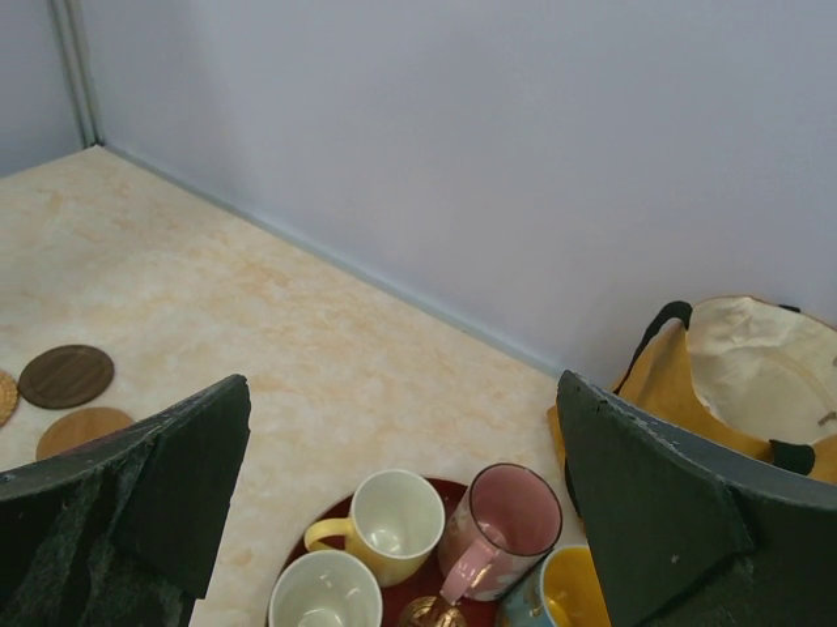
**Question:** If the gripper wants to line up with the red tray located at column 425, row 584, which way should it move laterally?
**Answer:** right

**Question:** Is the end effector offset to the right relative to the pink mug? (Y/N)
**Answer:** N

